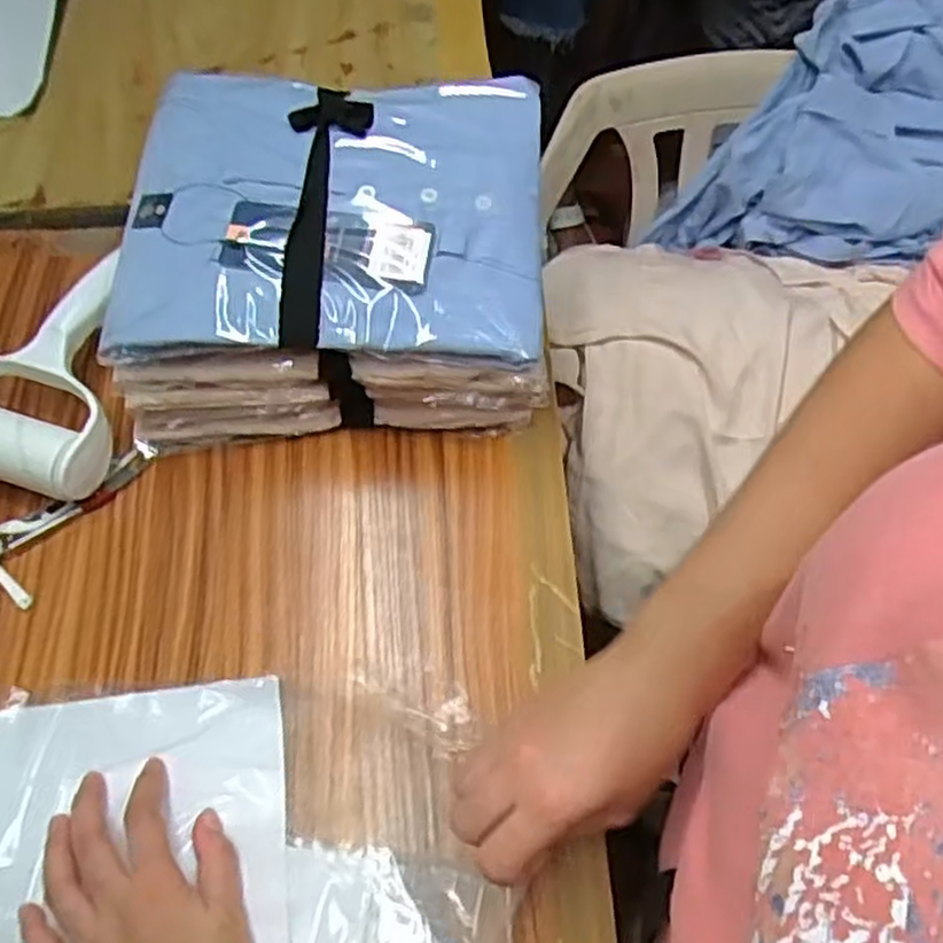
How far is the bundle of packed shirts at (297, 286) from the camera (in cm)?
54.7
